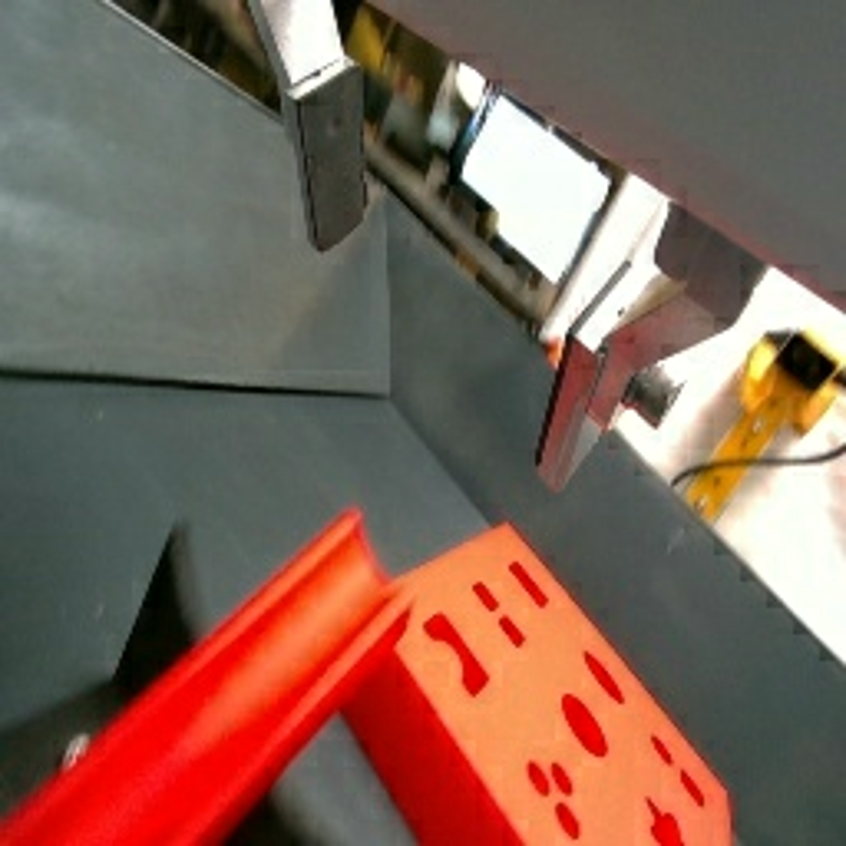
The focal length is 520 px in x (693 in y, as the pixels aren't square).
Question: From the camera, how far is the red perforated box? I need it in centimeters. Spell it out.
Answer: twenty-nine centimetres

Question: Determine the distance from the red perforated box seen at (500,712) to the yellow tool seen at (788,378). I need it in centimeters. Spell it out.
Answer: forty-three centimetres

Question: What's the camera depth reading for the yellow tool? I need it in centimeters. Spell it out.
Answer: fifty-one centimetres

